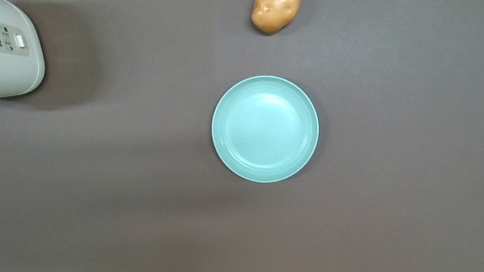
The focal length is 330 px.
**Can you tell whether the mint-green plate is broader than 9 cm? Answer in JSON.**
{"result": true}

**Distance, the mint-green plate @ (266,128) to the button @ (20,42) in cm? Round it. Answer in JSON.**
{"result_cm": 43}

